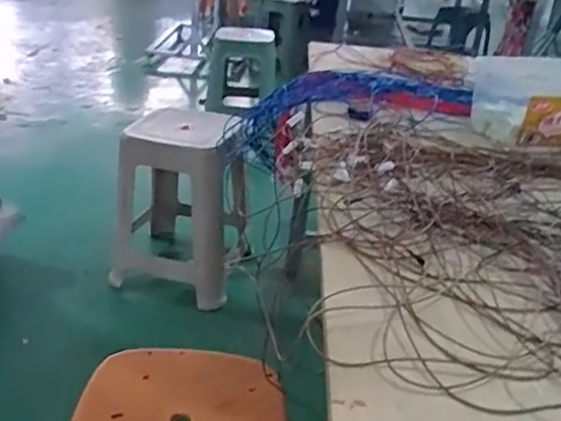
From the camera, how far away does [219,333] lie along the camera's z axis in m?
1.70

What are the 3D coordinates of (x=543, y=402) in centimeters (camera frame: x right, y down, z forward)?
(21.4, 15.7, 51.6)

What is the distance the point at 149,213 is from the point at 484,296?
4.615ft

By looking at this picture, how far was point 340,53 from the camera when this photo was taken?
1.57m

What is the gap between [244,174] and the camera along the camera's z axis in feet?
5.50

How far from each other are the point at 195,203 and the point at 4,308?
2.017 ft

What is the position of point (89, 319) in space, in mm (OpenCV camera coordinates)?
(-547, 311, 1713)

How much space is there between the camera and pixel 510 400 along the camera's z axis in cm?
51.3

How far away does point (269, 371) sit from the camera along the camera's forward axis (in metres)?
0.84

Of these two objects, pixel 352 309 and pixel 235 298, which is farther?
pixel 235 298

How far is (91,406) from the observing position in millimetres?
761

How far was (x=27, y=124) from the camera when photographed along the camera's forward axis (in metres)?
2.71

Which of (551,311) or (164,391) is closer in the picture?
(551,311)

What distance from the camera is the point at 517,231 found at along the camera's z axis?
762mm

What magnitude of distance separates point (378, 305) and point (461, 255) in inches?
6.64

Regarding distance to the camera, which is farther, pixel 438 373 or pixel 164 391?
pixel 164 391

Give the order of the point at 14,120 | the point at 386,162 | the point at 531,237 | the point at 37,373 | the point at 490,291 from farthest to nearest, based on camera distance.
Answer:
the point at 14,120 > the point at 37,373 > the point at 386,162 > the point at 531,237 > the point at 490,291

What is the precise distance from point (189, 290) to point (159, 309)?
10.2 cm

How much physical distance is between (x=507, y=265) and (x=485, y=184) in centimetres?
20.4

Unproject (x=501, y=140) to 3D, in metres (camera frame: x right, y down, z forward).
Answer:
(0.369, -0.118, 1.045)

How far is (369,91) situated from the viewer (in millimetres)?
1235

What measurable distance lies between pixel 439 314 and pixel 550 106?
555 mm

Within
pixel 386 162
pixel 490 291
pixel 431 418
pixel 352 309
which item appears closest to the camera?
pixel 431 418
